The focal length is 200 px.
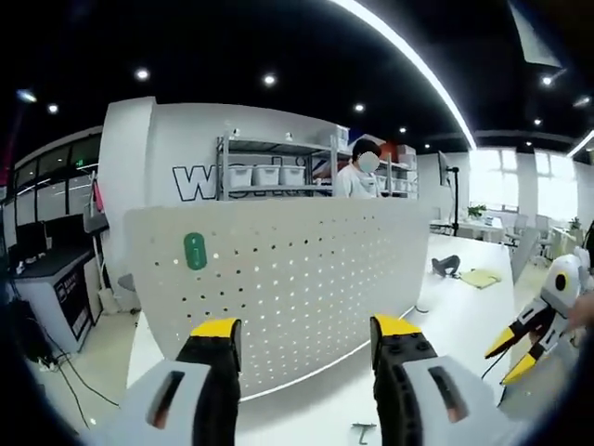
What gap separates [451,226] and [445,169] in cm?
62.5

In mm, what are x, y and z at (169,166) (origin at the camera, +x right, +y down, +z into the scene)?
(-1703, -781, 2009)

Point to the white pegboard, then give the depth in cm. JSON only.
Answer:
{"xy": [305, 268], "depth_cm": 29.4}

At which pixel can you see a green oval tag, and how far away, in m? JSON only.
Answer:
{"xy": [195, 250], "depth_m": 0.206}

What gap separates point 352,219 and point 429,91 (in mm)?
3691

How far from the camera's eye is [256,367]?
0.269 meters

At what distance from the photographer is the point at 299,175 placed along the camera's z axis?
2.389 m

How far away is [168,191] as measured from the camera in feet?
6.731

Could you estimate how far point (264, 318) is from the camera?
26.6 centimetres

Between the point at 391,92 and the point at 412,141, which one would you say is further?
the point at 412,141

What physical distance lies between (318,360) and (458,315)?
0.505 metres

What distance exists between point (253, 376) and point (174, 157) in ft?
8.633

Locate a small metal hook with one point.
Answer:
(365, 428)

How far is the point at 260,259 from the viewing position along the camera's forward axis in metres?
0.252

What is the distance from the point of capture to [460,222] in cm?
256.4

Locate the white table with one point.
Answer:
[465,321]

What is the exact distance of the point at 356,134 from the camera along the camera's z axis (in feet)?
12.548

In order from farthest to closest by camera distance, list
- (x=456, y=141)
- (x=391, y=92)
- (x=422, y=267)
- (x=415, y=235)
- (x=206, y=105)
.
(x=456, y=141), (x=391, y=92), (x=206, y=105), (x=422, y=267), (x=415, y=235)

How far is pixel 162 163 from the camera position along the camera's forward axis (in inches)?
76.94

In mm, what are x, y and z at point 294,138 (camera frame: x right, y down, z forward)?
(-121, -1453, 2983)

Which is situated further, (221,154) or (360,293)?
(221,154)

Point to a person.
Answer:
[357,172]
